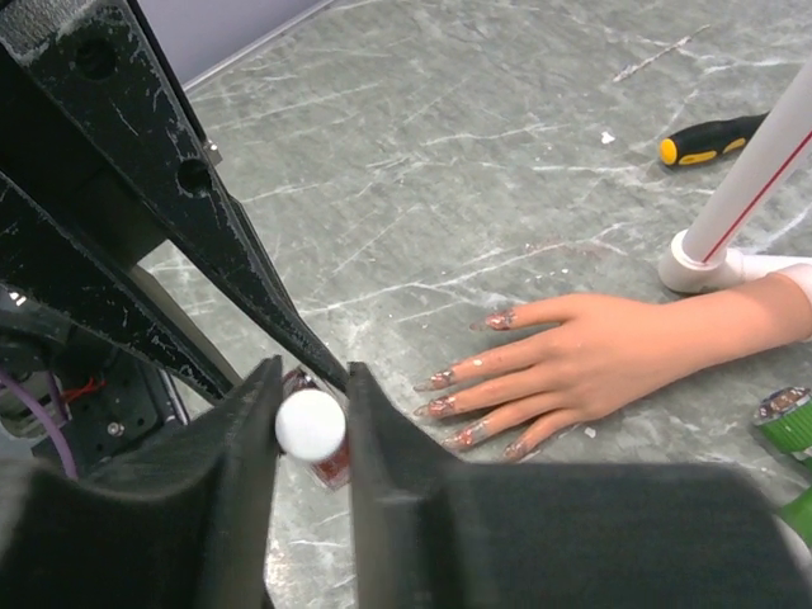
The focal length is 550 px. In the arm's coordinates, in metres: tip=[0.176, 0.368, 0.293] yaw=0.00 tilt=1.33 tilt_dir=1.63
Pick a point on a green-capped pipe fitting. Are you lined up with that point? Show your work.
Green-capped pipe fitting: at (802, 430)
Where the gripper would land, going straight down: (317, 375)
Error right in the picture ≈ 0.237 m
Error up in the picture ≈ 0.026 m (measured parallel to the ground, though from here the point appears below the landing spot)
Picture right, in the arm's axes = (cos(yaw), sin(yaw)) = (cos(0.00), sin(0.00)) = (1.000, 0.000)
Picture up, in the arm's axes = (-sin(yaw), cos(yaw)) = (0.000, 1.000)
Move = error right * picture right + error up * picture up = 0.237 * (1.000, 0.000) + 0.026 * (0.000, 1.000) = (0.237, 0.026) m
Goal = tip + move = (0.176, 0.368) + (0.237, 0.026) = (0.413, 0.394) m
Length of the move = sqrt(0.237^2 + 0.026^2) = 0.238 m
Lined up (within 0.02 m)? 0.238 >= 0.02, so no
